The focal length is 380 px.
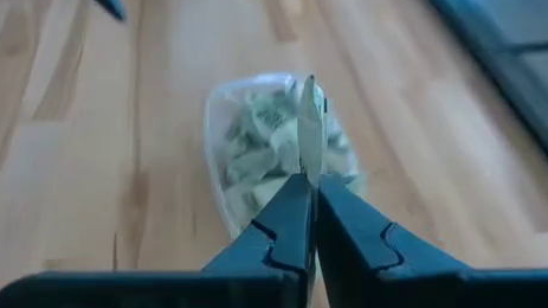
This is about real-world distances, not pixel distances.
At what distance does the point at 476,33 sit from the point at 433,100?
112 millimetres

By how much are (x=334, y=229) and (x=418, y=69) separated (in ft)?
1.196

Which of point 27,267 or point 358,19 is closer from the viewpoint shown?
point 27,267

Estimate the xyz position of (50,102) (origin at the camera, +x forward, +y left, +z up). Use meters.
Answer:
(0.345, 0.200, 0.046)

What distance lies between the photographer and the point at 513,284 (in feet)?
0.115

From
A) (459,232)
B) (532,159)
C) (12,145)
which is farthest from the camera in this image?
(532,159)

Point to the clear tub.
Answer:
[217,113]

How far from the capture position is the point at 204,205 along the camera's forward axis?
0.295m

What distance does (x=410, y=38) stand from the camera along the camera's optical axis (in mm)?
432

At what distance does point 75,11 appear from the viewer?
0.425 metres

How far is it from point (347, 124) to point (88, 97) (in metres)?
0.238

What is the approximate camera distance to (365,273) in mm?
66

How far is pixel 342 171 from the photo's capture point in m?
0.258

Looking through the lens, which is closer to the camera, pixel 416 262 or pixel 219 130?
pixel 416 262

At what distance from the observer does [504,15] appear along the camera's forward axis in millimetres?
2080

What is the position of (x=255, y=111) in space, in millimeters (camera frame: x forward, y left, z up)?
(290, 14, 32)

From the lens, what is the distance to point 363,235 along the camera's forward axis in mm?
72

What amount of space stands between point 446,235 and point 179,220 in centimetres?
20.0
